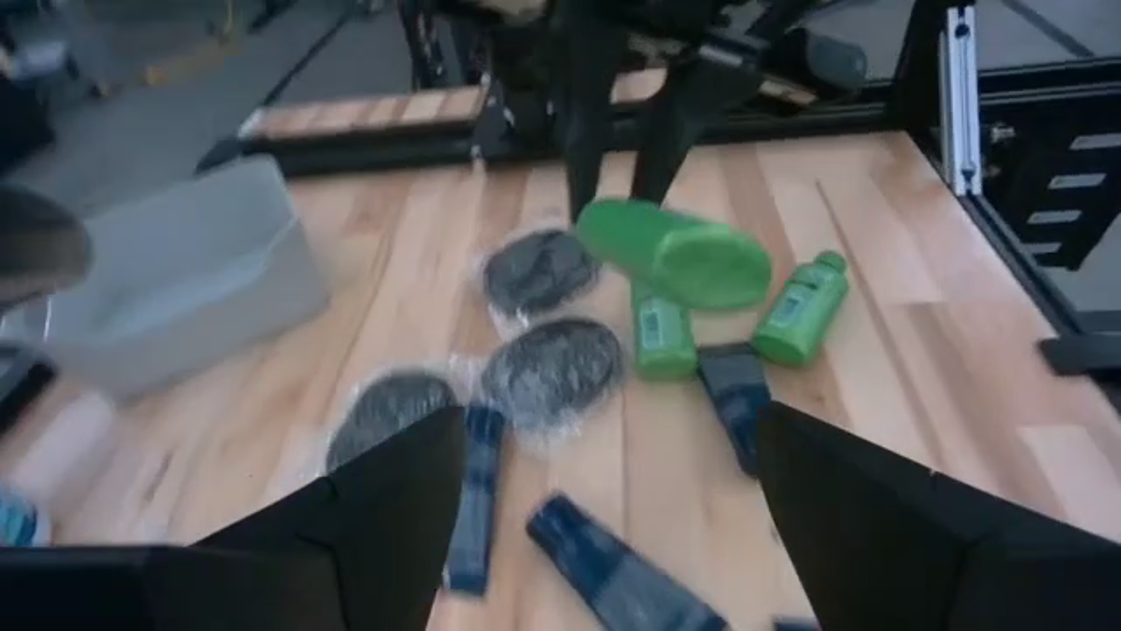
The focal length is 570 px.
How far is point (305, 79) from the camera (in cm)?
314.1
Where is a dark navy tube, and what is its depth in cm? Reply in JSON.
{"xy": [468, 551], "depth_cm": 29.7}
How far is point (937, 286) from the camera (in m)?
0.399
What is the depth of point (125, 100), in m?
3.320
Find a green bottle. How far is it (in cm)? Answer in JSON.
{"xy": [792, 330], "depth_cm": 35.4}
